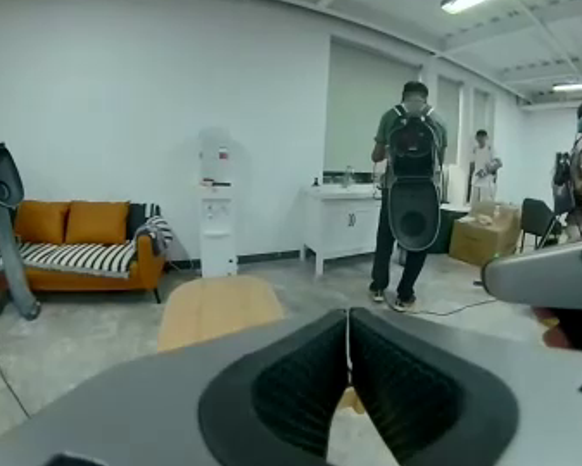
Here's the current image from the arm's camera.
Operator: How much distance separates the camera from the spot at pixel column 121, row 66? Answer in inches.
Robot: The estimated depth of the spot at pixel column 121, row 66 from the camera is 72.9 in.
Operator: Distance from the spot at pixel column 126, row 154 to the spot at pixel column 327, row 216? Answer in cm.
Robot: The spot at pixel column 327, row 216 and the spot at pixel column 126, row 154 sit about 184.4 cm from each other.
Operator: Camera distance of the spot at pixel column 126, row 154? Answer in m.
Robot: The spot at pixel column 126, row 154 has a depth from the camera of 2.087 m.
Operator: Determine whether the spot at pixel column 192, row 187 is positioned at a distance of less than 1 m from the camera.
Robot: no
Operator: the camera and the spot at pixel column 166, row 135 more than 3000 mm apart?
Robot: no
